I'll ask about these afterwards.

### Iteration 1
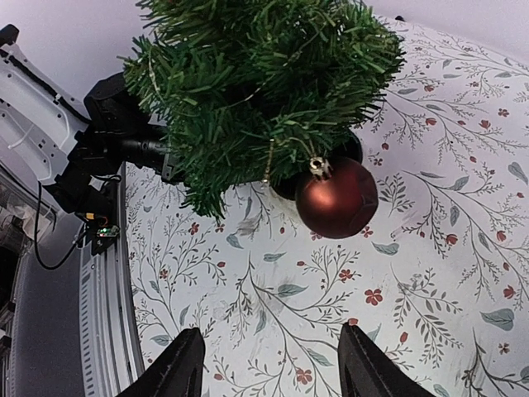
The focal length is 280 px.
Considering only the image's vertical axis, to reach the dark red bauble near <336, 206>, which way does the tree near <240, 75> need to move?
Down.

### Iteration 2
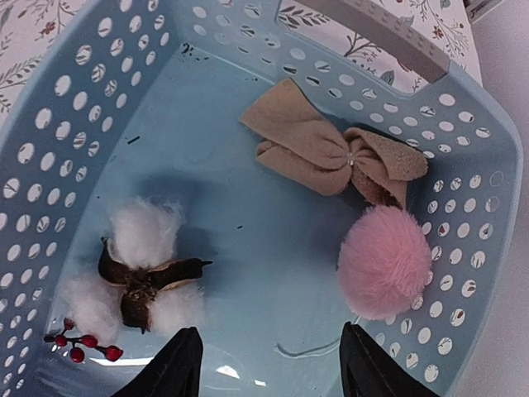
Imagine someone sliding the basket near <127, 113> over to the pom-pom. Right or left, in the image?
Right.
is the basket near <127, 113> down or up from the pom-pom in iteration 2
Up.
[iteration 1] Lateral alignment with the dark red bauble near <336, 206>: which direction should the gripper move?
Right.
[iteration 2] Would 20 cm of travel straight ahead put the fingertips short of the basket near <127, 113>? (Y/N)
N.
